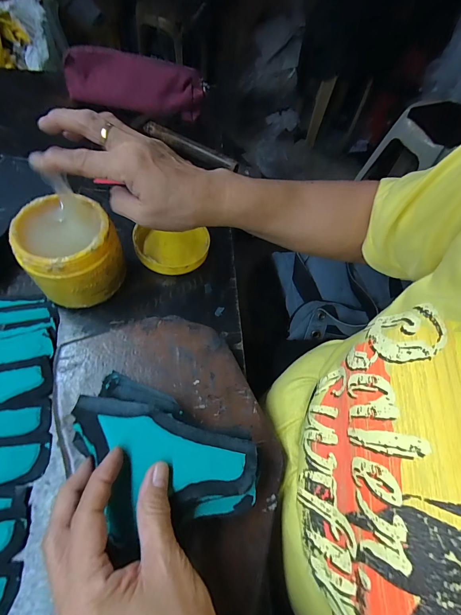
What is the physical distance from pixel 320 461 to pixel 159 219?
238mm

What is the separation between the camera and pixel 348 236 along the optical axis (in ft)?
1.08

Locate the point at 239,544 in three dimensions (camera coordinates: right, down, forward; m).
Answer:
(0.007, 0.186, 0.245)

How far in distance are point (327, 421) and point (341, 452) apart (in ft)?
0.10

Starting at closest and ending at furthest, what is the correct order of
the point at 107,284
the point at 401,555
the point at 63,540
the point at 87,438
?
the point at 401,555 < the point at 63,540 < the point at 87,438 < the point at 107,284

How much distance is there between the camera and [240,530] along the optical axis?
0.818 ft

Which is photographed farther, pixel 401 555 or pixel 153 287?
pixel 153 287

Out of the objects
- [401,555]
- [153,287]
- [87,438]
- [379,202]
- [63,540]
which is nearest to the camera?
[401,555]

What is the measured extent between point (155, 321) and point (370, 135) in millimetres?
1847

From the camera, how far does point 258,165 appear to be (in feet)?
5.45

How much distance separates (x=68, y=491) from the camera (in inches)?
8.10

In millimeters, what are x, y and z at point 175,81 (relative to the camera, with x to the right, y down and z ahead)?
(-89, -363, 502)

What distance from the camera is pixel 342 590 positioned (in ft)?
0.63

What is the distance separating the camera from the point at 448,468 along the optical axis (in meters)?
0.16

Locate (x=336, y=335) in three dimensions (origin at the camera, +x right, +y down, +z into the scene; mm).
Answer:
(173, 47, 512)

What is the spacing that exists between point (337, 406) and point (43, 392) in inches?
10.75

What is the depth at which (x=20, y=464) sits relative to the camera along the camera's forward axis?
0.27 m

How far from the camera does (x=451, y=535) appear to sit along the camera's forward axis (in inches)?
5.89

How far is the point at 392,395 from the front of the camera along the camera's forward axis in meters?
0.20

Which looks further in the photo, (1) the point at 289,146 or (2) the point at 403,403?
(1) the point at 289,146

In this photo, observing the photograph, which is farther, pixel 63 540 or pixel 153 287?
pixel 153 287

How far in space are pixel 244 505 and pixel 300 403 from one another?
119 mm

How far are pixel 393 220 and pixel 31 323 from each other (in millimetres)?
375
